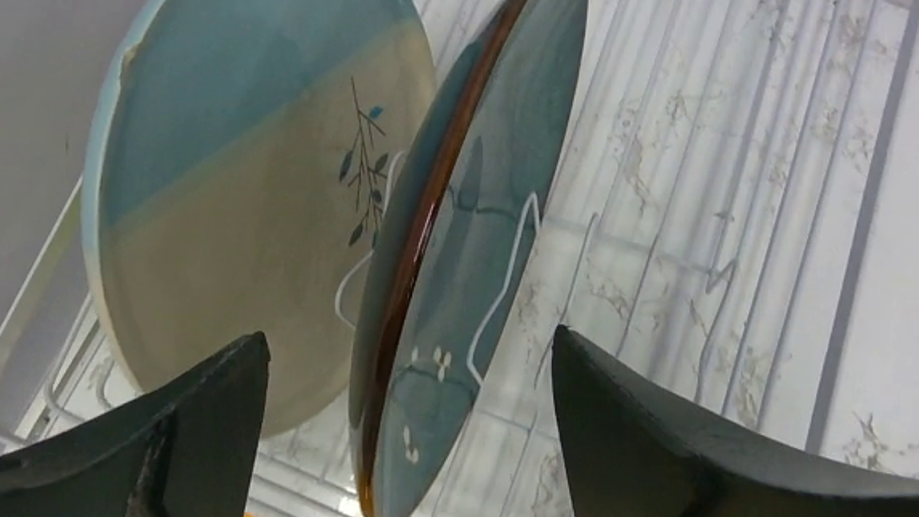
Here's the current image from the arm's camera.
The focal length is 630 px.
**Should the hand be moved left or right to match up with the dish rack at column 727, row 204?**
The dish rack at column 727, row 204 is positioned to the gripper's right.

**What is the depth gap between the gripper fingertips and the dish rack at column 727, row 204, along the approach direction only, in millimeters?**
Moving straight along its axis, the tool tip reaches the level of the dish rack at column 727, row 204 after 176 millimeters.

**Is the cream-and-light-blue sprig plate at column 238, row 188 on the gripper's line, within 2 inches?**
nope

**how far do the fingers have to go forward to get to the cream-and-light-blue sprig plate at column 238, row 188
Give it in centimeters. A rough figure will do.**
The cream-and-light-blue sprig plate at column 238, row 188 lies ahead of the gripper tips, along the gripper axis, by 8 centimeters.

